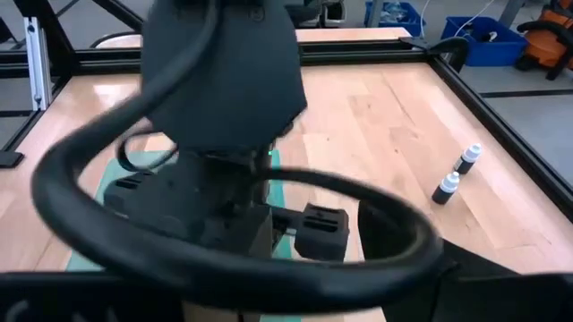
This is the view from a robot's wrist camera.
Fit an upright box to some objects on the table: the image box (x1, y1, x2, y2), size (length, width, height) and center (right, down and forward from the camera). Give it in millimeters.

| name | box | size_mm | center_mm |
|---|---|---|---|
| small black bottle | [432, 172, 459, 205] | [20, 16, 41] | [195, 36, 348] |

